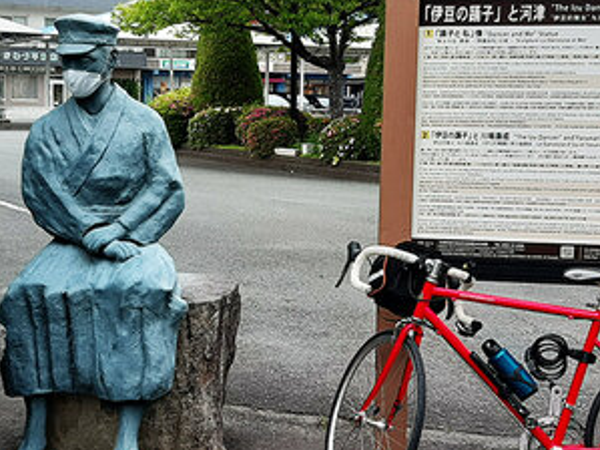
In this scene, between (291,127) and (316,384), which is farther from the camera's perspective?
(291,127)

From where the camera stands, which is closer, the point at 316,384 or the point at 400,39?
the point at 400,39

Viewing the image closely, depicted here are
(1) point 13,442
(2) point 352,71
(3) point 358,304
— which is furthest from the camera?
(2) point 352,71

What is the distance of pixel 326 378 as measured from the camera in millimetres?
5216

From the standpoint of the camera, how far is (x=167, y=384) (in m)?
3.41

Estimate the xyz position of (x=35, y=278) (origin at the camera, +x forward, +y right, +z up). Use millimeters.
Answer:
(3391, -1027, -208)

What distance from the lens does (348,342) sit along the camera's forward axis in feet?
19.9

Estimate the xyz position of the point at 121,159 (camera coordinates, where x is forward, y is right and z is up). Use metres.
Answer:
(3.46, -0.70, 0.26)

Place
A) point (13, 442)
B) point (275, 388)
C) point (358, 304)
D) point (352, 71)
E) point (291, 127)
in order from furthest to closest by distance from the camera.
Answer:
point (352, 71) → point (291, 127) → point (358, 304) → point (275, 388) → point (13, 442)

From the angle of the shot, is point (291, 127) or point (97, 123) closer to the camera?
point (97, 123)

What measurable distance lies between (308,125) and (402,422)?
17761 mm

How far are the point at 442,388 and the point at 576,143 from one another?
2028 mm

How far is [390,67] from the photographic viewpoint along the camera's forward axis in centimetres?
362

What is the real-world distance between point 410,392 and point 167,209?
1.17 m

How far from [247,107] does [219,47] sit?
177 centimetres

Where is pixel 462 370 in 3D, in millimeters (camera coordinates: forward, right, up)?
(5579, 971, -876)

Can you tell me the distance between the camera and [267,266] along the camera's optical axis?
27.8ft

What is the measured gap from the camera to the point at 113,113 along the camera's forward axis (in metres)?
3.51

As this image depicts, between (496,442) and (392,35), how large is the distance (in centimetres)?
201

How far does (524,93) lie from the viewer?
3.59 metres

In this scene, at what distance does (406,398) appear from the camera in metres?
3.48

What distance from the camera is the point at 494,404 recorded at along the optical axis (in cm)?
498

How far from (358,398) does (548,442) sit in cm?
78
